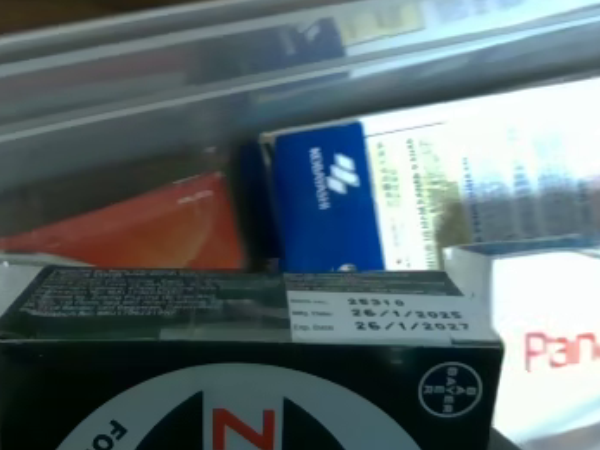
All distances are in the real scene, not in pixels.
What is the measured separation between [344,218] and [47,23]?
10.7cm

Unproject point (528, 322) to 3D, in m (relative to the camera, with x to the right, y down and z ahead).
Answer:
(0.058, 0.025, 0.153)

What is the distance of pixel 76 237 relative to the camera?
0.134m

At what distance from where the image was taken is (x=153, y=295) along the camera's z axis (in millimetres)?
74

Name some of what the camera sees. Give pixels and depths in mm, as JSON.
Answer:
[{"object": "black box", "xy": [241, 430], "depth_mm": 67}, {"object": "blue box", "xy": [336, 187], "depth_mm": 164}]

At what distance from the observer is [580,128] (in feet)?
0.634

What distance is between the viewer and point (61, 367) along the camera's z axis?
62mm

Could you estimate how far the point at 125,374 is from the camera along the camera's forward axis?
2.49 inches

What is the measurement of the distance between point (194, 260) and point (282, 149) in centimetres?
4.2

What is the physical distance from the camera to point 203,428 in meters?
0.066

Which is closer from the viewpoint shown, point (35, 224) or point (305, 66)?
point (35, 224)

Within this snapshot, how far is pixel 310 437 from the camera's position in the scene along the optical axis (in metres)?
0.068

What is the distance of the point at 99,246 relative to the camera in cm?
13.5

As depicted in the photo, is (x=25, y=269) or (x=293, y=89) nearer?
(x=25, y=269)

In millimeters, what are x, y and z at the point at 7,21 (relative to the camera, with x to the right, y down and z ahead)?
(-87, -61, 158)

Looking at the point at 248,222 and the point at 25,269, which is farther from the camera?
the point at 248,222

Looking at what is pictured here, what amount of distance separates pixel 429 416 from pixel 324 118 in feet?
0.436
